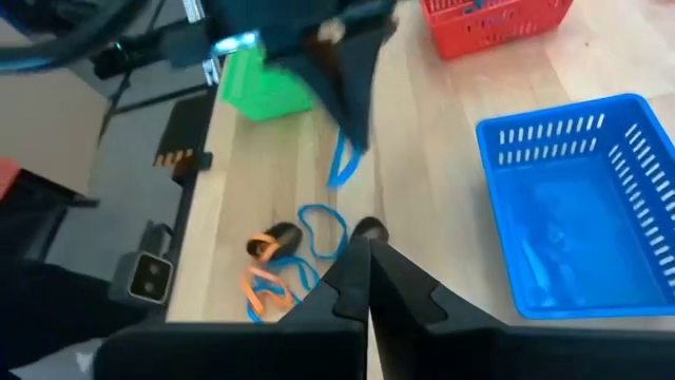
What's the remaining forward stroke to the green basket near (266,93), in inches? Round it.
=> 12 in
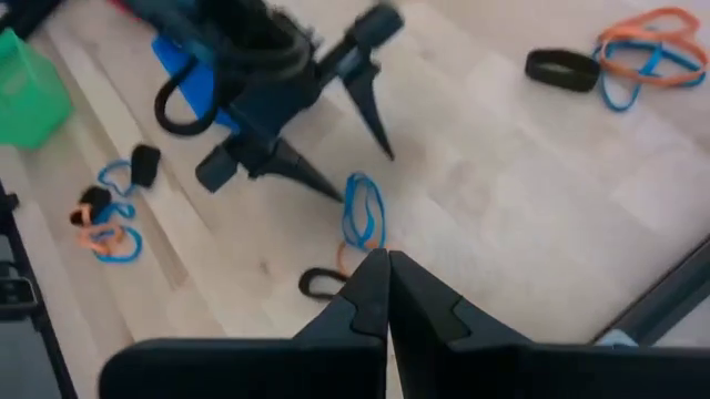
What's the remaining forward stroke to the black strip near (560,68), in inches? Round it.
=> 9 in
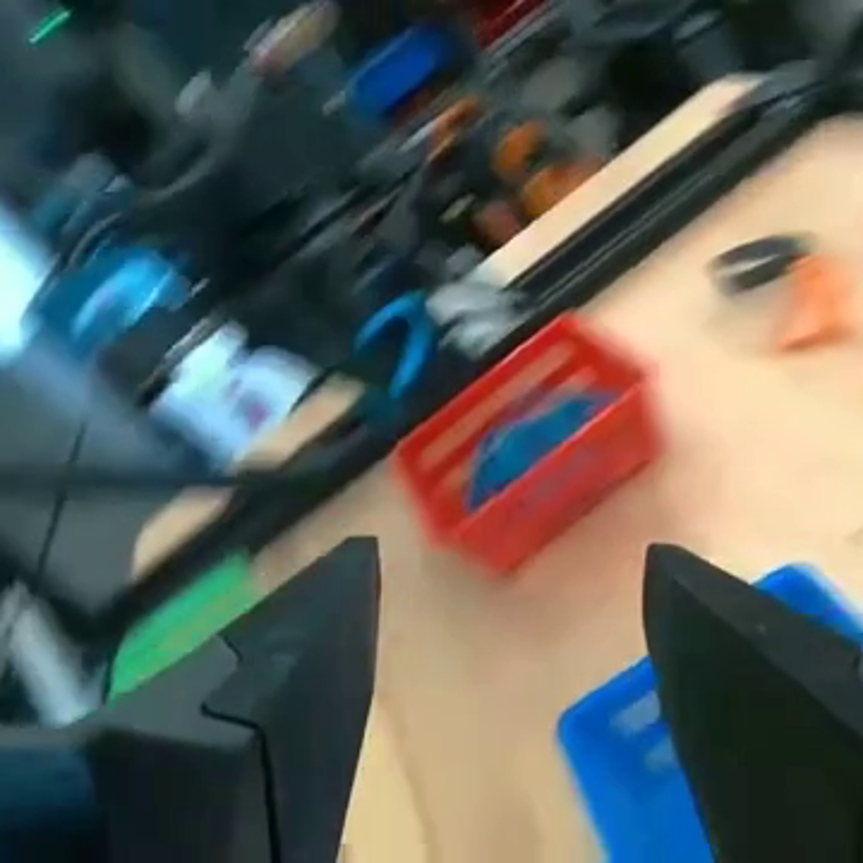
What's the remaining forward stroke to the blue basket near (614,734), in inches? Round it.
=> 6 in
